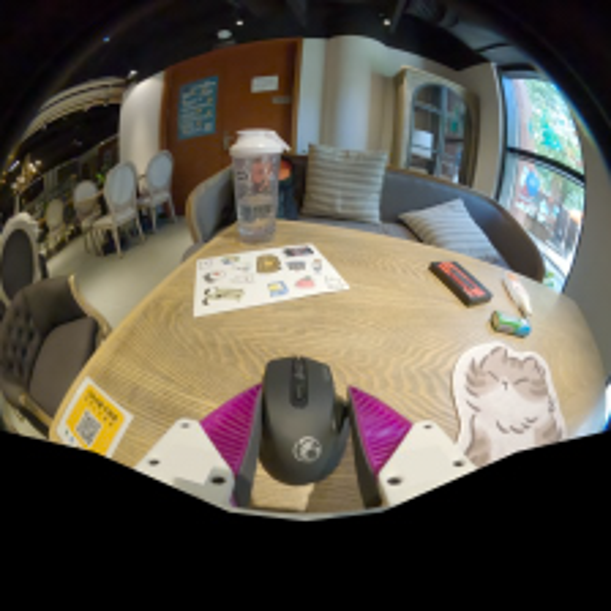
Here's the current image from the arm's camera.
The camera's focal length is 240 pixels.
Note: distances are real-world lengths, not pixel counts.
Straight-line distance, point column 426, row 175 to point column 396, row 443: 150.9 centimetres.
From the lens, point column 426, row 175 is about 114.2 centimetres away.
The camera sees point column 235, row 181 at a depth of 37.5 centimetres.
The range from the camera to point column 396, row 443 is 8.6 centimetres.
Point column 235, row 181 and point column 246, row 383 sit about 34.3 centimetres from each other.
From where the picture was taken, point column 301, row 350 is about 25.2 centimetres away.
The z-distance from the camera to point column 345, row 121 is 190.0 centimetres.
